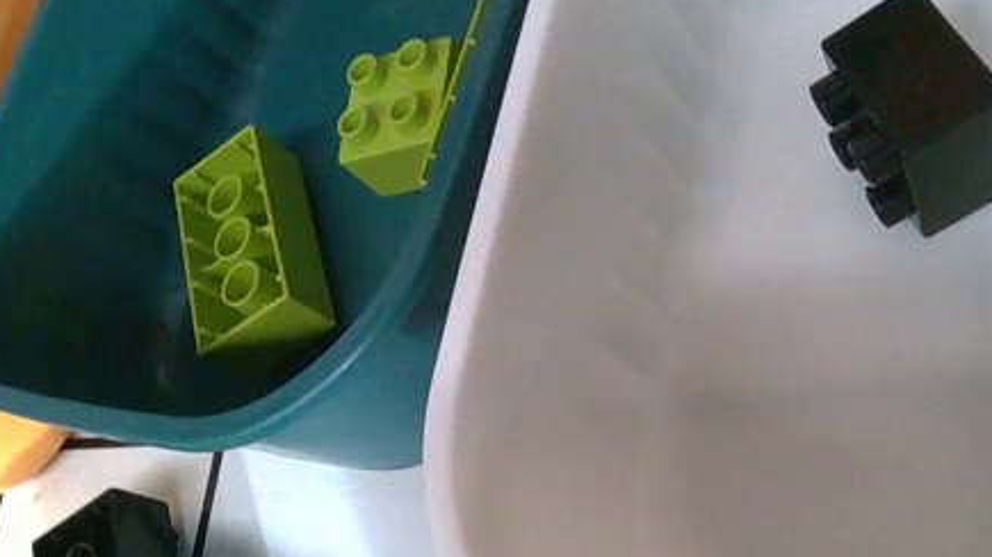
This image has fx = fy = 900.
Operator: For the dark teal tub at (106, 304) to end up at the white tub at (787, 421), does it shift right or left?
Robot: Right.
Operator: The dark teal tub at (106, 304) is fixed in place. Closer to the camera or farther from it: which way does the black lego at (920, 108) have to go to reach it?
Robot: Farther.
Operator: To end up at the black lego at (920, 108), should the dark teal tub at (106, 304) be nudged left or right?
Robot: Right.
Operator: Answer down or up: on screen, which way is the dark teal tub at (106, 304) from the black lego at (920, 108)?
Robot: Down.
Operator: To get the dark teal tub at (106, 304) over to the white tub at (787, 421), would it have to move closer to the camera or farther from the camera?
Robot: Closer.
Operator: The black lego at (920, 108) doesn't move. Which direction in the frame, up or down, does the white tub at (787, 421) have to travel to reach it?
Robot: Up.
